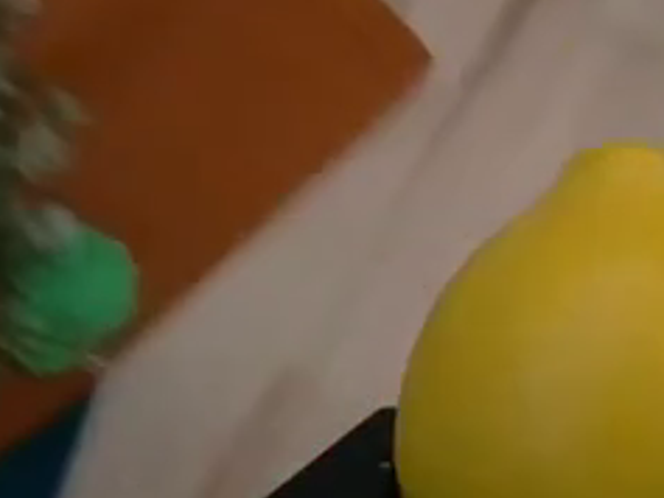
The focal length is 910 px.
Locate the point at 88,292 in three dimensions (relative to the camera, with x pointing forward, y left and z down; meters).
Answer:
(0.371, 0.090, 0.017)

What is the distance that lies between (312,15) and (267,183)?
89 mm

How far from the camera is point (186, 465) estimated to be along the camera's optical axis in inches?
16.01

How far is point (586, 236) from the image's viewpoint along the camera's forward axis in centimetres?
8.3

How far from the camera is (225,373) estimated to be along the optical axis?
41.9 cm

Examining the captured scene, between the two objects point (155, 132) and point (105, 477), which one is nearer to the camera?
point (105, 477)

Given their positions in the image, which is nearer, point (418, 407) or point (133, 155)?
point (418, 407)

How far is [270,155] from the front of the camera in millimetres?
443

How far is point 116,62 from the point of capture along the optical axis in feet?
1.416

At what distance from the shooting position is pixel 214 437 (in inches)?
16.23

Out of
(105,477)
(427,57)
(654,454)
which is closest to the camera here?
(654,454)

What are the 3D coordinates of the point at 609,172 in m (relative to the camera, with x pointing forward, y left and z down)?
(0.087, -0.027, -0.008)

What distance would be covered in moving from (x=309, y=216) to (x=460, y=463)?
1.197ft

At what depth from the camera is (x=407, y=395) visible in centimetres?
9.1

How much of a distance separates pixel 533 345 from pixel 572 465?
0.011 meters

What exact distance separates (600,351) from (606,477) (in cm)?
1.1

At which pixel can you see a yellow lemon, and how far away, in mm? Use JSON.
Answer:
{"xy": [617, 449], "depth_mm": 75}

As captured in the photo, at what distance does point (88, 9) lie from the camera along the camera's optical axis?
0.432 m
